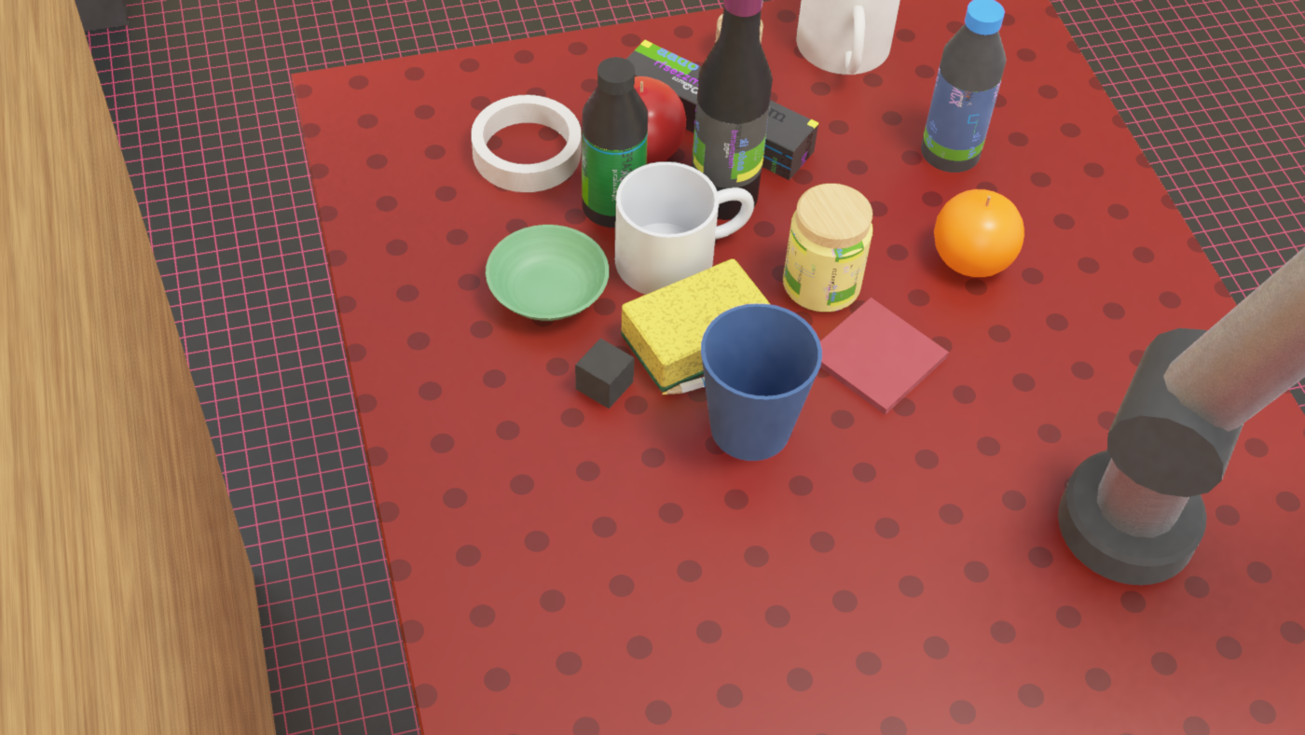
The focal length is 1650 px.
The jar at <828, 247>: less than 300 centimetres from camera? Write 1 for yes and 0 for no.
1
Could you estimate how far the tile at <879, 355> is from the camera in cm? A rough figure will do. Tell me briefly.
It's 133 centimetres away.
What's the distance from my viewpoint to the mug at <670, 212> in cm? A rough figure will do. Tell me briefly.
The mug at <670, 212> sits about 141 centimetres away.
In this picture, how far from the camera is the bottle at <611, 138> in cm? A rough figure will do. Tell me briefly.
Estimated at 133 centimetres.
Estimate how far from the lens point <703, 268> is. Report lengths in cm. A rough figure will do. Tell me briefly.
Depth: 136 centimetres.
